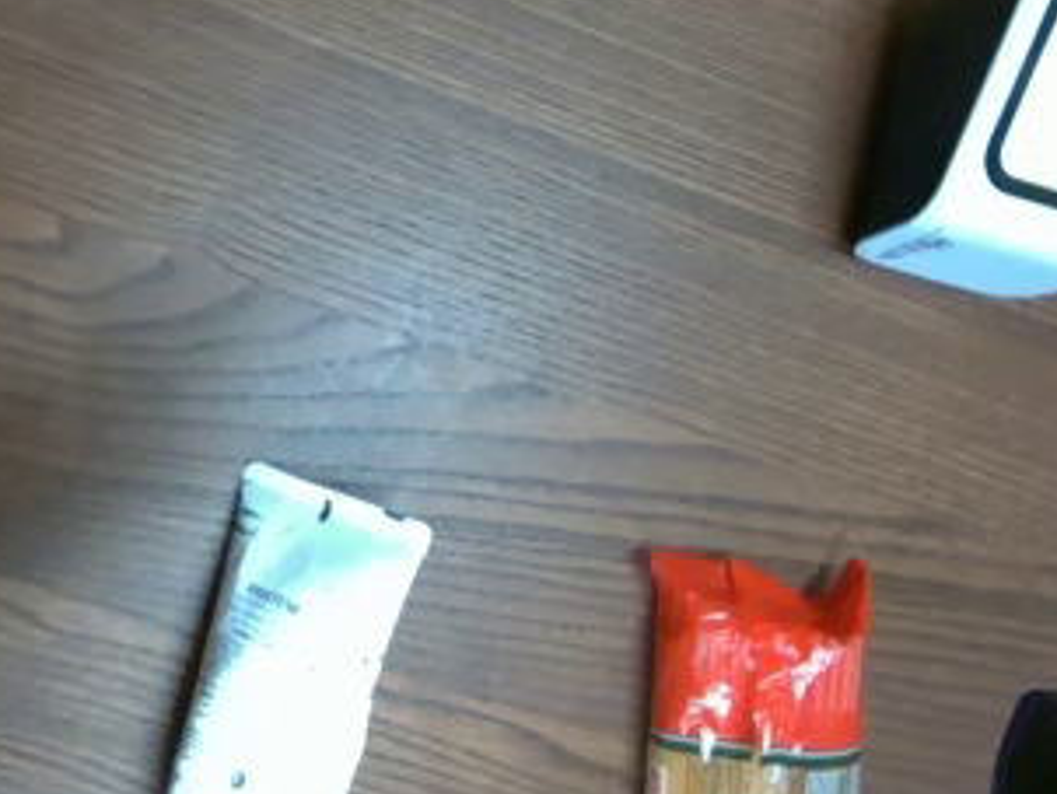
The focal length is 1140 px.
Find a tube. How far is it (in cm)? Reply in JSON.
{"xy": [320, 564], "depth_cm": 39.2}
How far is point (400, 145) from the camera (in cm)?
41.4
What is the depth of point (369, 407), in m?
0.41
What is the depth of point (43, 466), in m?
0.39
